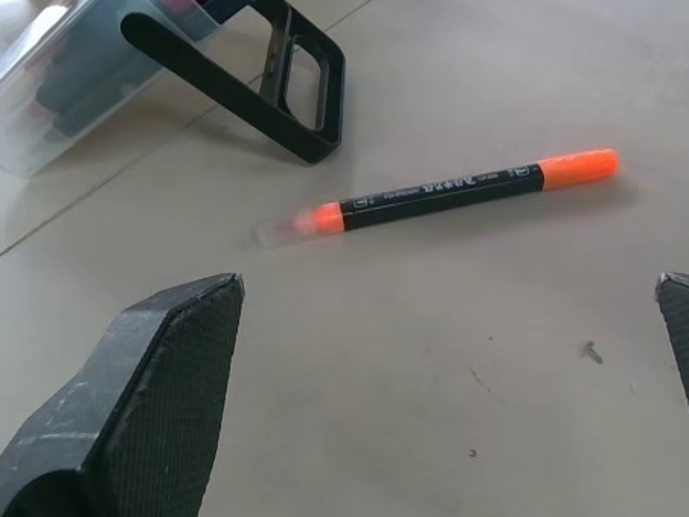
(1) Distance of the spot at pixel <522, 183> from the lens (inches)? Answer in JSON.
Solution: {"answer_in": 8.9}
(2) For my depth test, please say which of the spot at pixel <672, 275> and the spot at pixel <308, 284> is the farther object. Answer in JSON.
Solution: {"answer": "spot at pixel <308, 284>"}
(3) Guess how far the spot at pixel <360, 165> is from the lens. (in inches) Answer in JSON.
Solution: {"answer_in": 9.9}
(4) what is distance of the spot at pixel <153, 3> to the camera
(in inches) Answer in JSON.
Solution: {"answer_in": 8.2}
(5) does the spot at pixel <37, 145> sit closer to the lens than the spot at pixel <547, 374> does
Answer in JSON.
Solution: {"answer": false}
